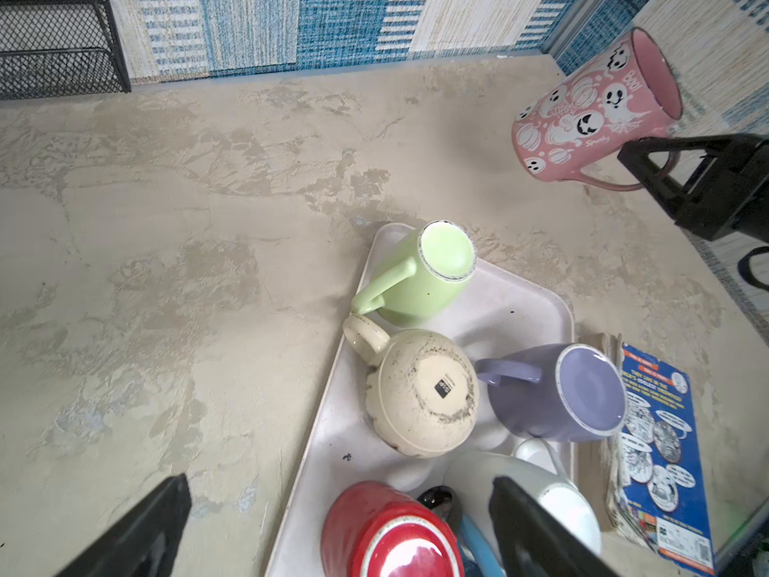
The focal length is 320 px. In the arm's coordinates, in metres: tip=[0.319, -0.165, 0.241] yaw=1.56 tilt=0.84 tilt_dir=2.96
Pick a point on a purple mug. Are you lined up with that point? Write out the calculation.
Purple mug: at (558, 395)
Where the gripper would land if lowered vertically: (291, 427)
Error right in the picture ≈ 0.224 m
Error up in the picture ≈ 0.023 m
Picture right, in the arm's axes = (cos(yaw), sin(yaw)) = (cos(1.56), sin(1.56)) = (0.011, 1.000)
Picture up, in the arm's axes = (-sin(yaw), cos(yaw)) = (-1.000, 0.011)
Move = error right × picture right + error up × picture up = 0.224 × (0.011, 1.000) + 0.023 × (-1.000, 0.011) = (-0.021, 0.224) m
Target = tip + move = (0.319, -0.165) + (-0.021, 0.224) = (0.298, 0.059) m
Length of the move = √((-0.021)² + 0.224²) = 0.225 m
Lined up (within 0.02 m)? 0.225 ≥ 0.02, so no
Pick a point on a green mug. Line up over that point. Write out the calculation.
Green mug: at (423, 273)
Where the gripper would land if lowered vertically: (291, 427)
Error right in the picture ≈ 0.103 m
Error up in the picture ≈ 0.117 m
Picture right, in the arm's axes = (cos(yaw), sin(yaw)) = (cos(1.56), sin(1.56)) = (0.011, 1.000)
Picture up, in the arm's axes = (-sin(yaw), cos(yaw)) = (-1.000, 0.011)
Move = error right × picture right + error up × picture up = 0.103 × (0.011, 1.000) + 0.117 × (-1.000, 0.011) = (-0.116, 0.104) m
Target = tip + move = (0.319, -0.165) + (-0.116, 0.104) = (0.203, -0.061) m
Length of the move = √((-0.116)² + 0.104²) = 0.156 m
Lined up before moving (within 0.02 m)? 0.156 ≥ 0.02, so no
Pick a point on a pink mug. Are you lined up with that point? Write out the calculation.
Pink mug: at (615, 103)
Where the gripper would land if lowered vertically: (291, 427)
Error right in the picture ≈ 0.267 m
Error up in the picture ≈ 0.251 m
Picture right, in the arm's axes = (cos(yaw), sin(yaw)) = (cos(1.56), sin(1.56)) = (0.011, 1.000)
Picture up, in the arm's axes = (-sin(yaw), cos(yaw)) = (-1.000, 0.011)
Move = error right × picture right + error up × picture up = 0.267 × (0.011, 1.000) + 0.251 × (-1.000, 0.011) = (-0.248, 0.270) m
Target = tip + move = (0.319, -0.165) + (-0.248, 0.270) = (0.071, 0.105) m
Length of the move = √((-0.248)² + 0.270²) = 0.367 m
Lined up (within 0.02 m)? 0.367 ≥ 0.02, so no
